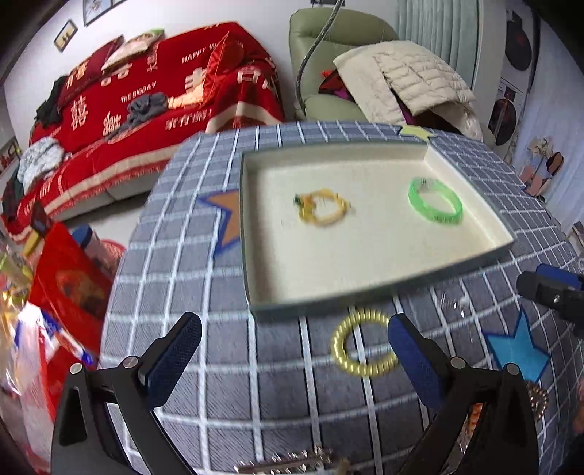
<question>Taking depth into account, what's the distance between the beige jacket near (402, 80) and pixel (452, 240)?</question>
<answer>Straight line: 60.2 centimeters.</answer>
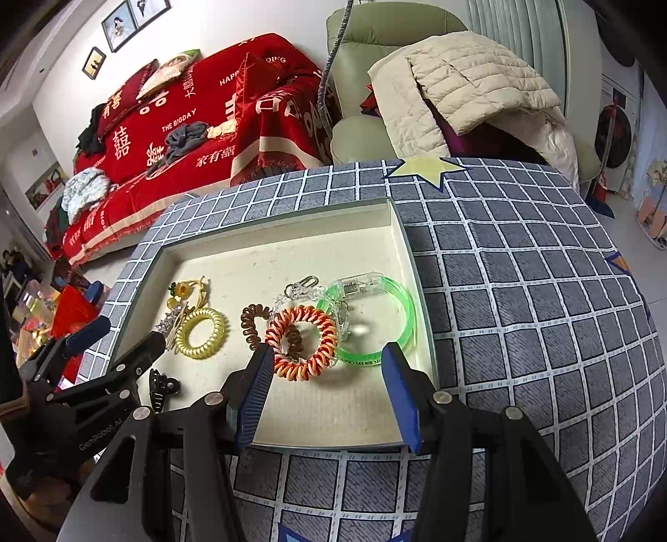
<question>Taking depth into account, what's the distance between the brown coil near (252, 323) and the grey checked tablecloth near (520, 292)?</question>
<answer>Straight line: 22.6 centimeters.</answer>
